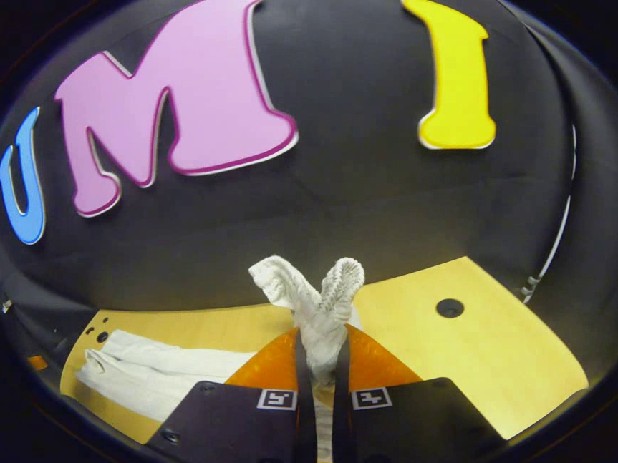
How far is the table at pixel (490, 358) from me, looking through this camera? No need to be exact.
I'd estimate 9 inches.
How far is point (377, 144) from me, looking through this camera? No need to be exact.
I'd estimate 10 inches.
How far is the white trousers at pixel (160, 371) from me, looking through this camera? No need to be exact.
I'd estimate 12 inches.
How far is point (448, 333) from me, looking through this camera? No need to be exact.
I'd estimate 12 inches.
